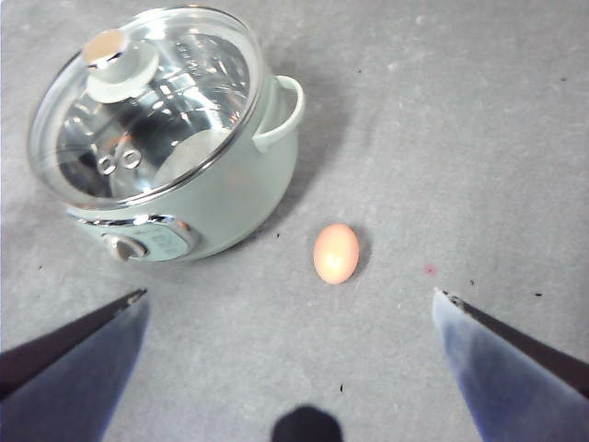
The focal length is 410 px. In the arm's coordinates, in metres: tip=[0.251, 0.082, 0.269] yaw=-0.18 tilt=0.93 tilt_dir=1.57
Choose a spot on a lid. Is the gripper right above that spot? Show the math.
Lid: pixel (158, 92)
Spot straight below the gripper: (369, 404)
Error right in the picture ≈ -0.196 m
Error up in the picture ≈ 0.304 m
Picture right, in the arm's axes = (cos(yaw), sin(yaw)) = (cos(-0.18), sin(-0.18)) = (0.984, -0.179)
Picture up, in the arm's axes = (-sin(yaw), cos(yaw)) = (0.179, 0.984)
Move = error right · picture right + error up · picture up = -0.196 · (0.984, -0.179) + 0.304 · (0.179, 0.984) = (-0.138, 0.334) m
New position = tip + move = (0.251, 0.082) + (-0.138, 0.334) = (0.113, 0.416) m
Distance to move = √((-0.138)² + 0.334²) = 0.361 m
Lined up (within 0.02 m)? 0.361 ≥ 0.02, so no
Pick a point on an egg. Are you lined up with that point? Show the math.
Egg: pixel (336, 252)
Spot straight below the gripper: (369, 404)
Error right in the picture ≈ -0.017 m
Error up in the picture ≈ 0.122 m
Picture right, in the arm's axes = (cos(yaw), sin(yaw)) = (cos(-0.18), sin(-0.18)) = (0.984, -0.179)
Picture up, in the arm's axes = (-sin(yaw), cos(yaw)) = (0.179, 0.984)
Move = error right · picture right + error up · picture up = -0.017 · (0.984, -0.179) + 0.122 · (0.179, 0.984) = (0.005, 0.123) m
New position = tip + move = (0.251, 0.082) + (0.005, 0.123) = (0.256, 0.205) m
Distance to move = √(0.005² + 0.123²) = 0.123 m
Lined up (within 0.02 m)? 0.123 ≥ 0.02, so no
